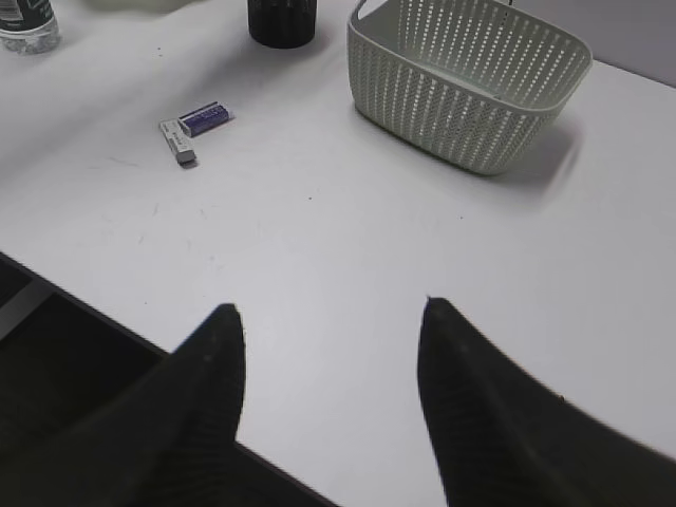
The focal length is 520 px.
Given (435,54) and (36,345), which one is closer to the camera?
(435,54)

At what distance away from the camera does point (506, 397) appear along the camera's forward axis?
3.14 inches

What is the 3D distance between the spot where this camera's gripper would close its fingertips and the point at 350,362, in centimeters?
24.4

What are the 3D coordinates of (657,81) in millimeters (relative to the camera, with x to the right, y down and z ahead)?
(369, -177, 609)

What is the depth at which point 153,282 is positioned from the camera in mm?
385

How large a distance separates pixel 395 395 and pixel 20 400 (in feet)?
3.30

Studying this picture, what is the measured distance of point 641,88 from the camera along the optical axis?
1.947ft

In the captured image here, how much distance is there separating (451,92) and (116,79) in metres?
0.34

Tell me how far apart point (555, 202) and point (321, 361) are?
263 mm

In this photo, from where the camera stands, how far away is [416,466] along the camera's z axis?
31.9 cm

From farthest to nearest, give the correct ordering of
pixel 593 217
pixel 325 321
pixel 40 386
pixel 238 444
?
pixel 40 386 > pixel 593 217 > pixel 325 321 > pixel 238 444

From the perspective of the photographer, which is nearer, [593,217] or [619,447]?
[619,447]

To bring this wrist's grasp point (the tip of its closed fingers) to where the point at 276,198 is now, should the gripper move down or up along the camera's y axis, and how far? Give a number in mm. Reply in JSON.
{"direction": "up", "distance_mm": 56}

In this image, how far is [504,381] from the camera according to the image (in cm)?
8.4

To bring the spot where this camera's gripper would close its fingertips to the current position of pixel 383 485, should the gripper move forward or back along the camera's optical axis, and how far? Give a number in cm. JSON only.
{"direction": "forward", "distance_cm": 19.0}

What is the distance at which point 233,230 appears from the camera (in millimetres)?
420

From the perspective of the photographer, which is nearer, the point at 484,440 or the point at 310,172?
the point at 484,440

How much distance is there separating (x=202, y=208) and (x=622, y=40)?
0.52m

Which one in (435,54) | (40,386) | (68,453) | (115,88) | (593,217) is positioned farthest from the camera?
(40,386)

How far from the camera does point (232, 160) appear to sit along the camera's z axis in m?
0.47

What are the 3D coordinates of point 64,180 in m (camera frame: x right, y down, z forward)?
(-0.233, -0.045, 0.441)

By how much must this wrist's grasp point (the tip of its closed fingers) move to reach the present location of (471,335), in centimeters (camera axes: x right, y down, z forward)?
(2.6, -0.6, -2.1)

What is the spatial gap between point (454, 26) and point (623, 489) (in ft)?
1.81

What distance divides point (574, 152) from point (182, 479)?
20.51 inches

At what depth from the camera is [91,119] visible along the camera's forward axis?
0.49 m

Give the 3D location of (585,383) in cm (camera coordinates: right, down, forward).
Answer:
(16.9, 10.4, 36.1)

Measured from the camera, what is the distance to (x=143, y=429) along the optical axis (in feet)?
0.23
